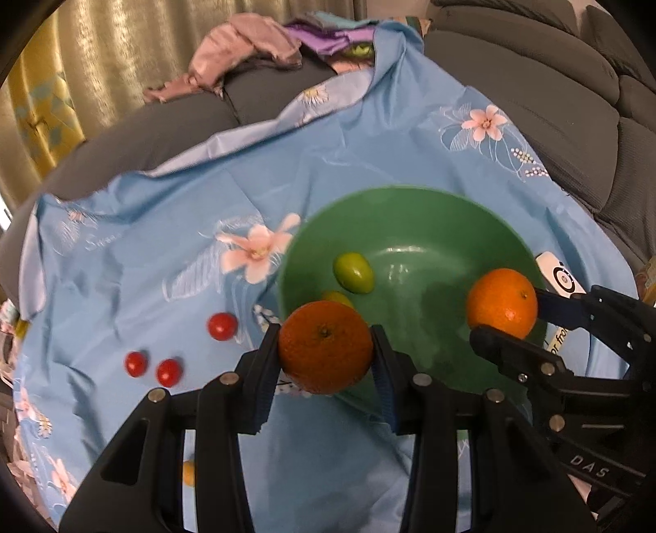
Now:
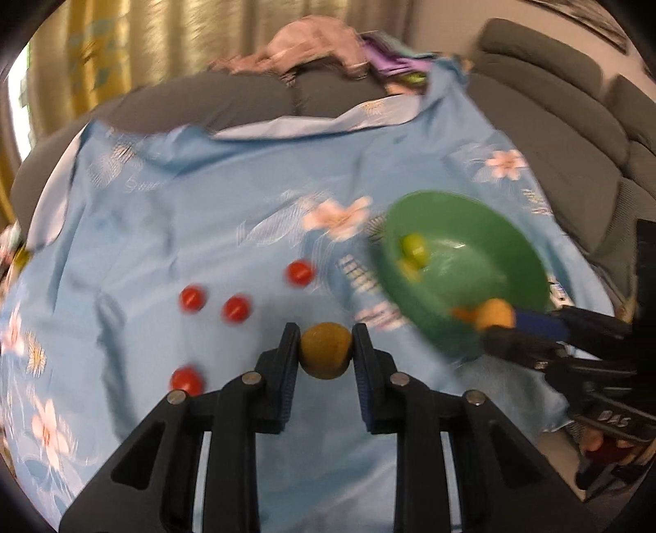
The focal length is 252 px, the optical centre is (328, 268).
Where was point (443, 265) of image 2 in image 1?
[393, 282]
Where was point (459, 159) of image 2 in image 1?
[431, 128]
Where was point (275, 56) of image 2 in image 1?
[200, 71]
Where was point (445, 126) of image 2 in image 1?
[406, 95]
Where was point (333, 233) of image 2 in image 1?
[250, 272]
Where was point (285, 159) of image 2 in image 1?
[224, 180]
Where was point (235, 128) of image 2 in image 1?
[173, 159]
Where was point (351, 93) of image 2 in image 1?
[291, 85]
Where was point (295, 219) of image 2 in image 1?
[216, 259]
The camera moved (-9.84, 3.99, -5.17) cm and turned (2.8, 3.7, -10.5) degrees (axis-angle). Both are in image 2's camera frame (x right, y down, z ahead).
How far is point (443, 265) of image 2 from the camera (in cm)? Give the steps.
In image 1: (393, 282)
Lens distortion: too large to triangulate
Depth by eye: about 30.2 cm
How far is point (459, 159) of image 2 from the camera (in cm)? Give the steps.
In image 1: (431, 128)
Lens distortion: too large to triangulate
Depth by eye: about 55.7 cm
